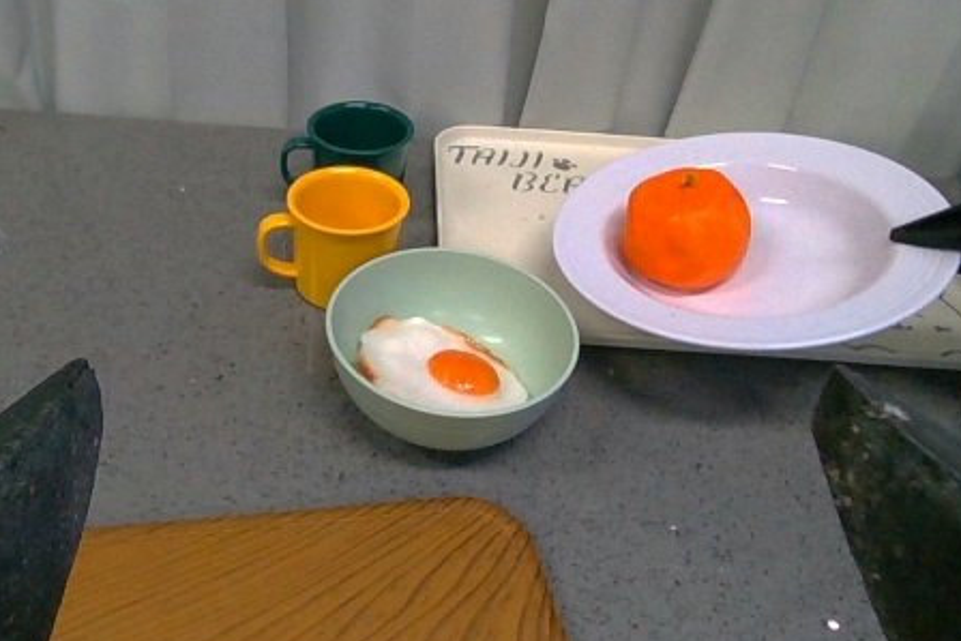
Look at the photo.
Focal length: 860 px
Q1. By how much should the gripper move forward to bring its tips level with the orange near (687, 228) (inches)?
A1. ~12.7 inches

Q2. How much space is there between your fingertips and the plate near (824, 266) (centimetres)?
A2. ~43.4 centimetres

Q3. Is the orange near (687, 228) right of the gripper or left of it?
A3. Right

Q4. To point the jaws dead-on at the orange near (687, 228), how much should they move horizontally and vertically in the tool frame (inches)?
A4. 6.3 inches to the right, 6.3 inches down

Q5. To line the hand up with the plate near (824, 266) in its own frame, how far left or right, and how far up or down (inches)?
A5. 9.4 inches to the right, 7.1 inches down

